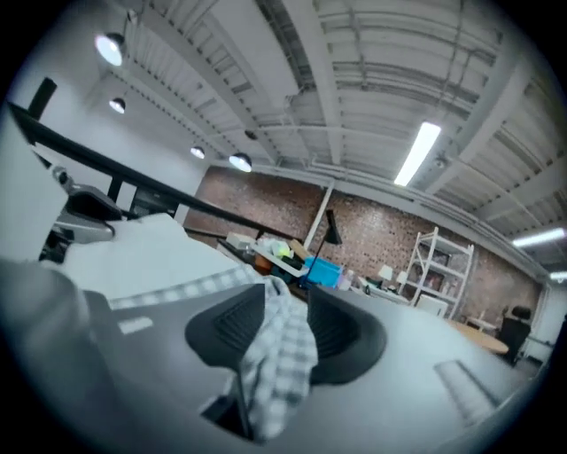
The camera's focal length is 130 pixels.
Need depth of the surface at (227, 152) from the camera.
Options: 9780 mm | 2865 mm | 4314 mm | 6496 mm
4314 mm
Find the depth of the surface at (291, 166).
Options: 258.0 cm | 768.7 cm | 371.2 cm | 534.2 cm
371.2 cm
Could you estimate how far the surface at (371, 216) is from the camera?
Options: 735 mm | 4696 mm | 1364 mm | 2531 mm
2531 mm
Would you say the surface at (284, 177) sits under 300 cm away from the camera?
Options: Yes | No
No
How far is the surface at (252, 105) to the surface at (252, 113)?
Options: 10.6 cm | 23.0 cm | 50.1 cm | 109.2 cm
23.0 cm
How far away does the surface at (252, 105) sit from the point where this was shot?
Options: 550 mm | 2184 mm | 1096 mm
2184 mm
